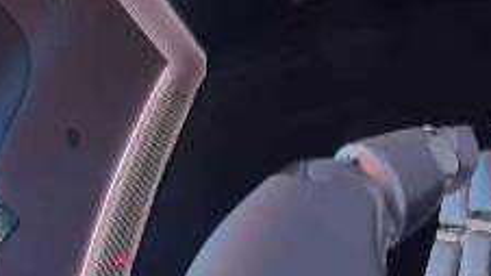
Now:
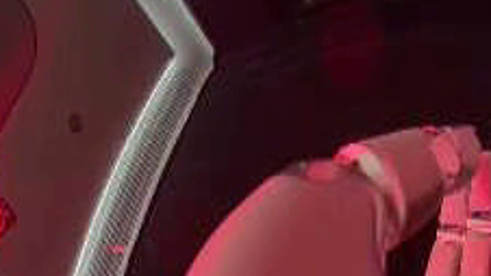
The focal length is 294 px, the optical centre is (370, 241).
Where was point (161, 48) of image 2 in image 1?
[155, 57]
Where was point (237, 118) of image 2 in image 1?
[233, 120]
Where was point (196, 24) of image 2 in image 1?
[188, 32]
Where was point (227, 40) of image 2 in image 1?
[219, 44]
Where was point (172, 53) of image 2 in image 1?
[166, 61]
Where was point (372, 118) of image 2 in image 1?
[366, 109]
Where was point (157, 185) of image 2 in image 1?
[156, 193]
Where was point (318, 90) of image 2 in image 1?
[312, 85]
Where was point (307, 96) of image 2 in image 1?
[301, 93]
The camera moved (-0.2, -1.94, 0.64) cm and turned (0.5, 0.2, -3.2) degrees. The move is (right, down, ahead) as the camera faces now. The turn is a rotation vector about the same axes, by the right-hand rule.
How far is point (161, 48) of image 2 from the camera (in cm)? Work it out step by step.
In image 1: (155, 57)
Lens distortion: too large to triangulate
Depth by eye ≈ 125.2 cm
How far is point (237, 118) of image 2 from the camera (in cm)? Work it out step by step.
In image 1: (233, 120)
Lens distortion: too large to triangulate
Depth by eye ≈ 122.3 cm
